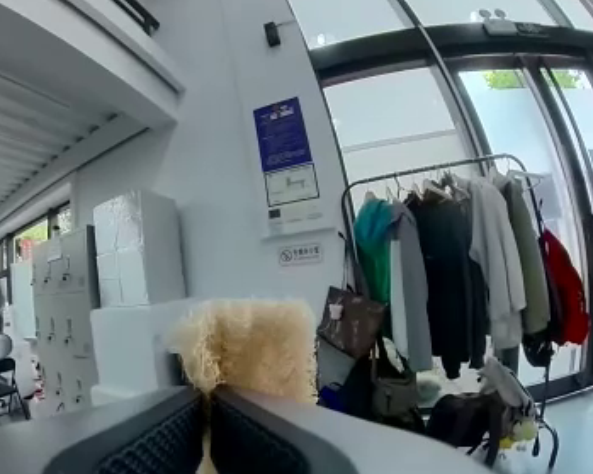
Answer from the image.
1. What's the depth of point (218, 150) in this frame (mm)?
approximately 1671 millimeters
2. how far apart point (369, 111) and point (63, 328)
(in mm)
approximately 2753 millimeters
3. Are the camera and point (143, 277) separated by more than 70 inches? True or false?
false
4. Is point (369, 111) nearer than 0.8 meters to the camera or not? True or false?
false
